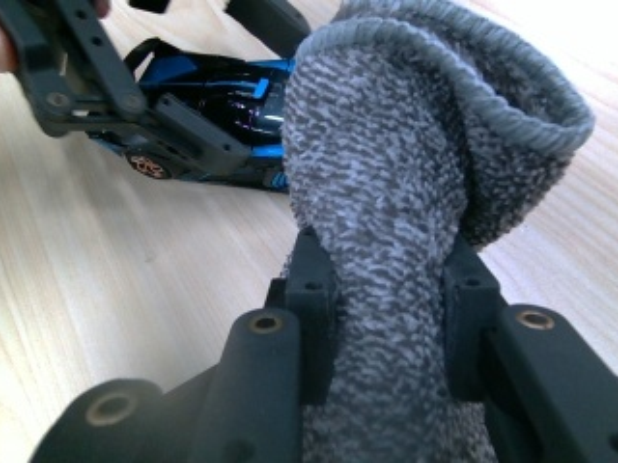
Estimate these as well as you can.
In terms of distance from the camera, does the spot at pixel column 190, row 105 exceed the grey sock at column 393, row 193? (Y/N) Y.
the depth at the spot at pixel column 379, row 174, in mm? 83 mm.
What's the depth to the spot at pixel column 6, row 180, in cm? 25.1 cm.
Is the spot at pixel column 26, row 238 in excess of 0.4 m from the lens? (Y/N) N.
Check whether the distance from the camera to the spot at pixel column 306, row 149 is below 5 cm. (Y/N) N.
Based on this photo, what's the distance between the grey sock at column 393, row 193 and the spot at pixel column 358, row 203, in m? 0.007 m.
